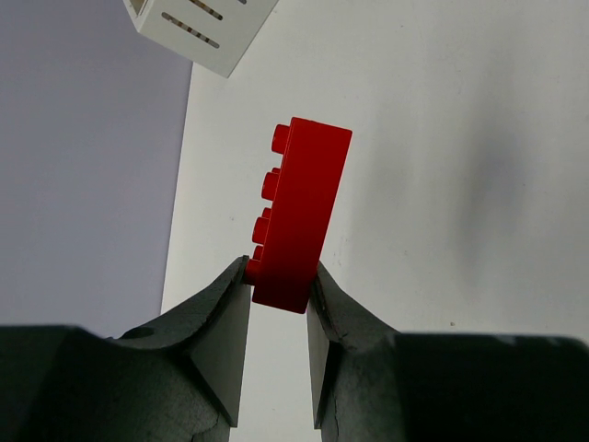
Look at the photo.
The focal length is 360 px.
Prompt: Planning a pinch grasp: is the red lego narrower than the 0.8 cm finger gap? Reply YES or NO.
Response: NO

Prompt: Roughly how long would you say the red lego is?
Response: 6.3 cm

